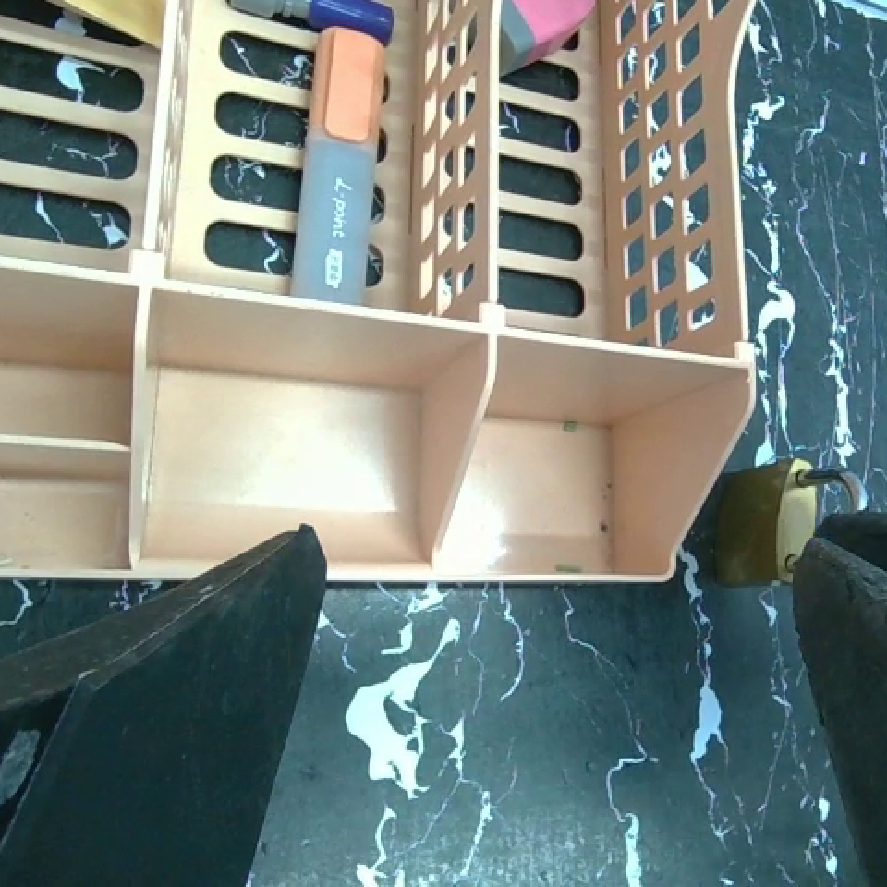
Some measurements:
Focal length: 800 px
Looking at the image, how far left or right of the fingertips is the brass padlock, in cm?
=> Something like 7.9 cm to the right.
gripper pushed 20 cm where it points... still short of the brass padlock?
=> no
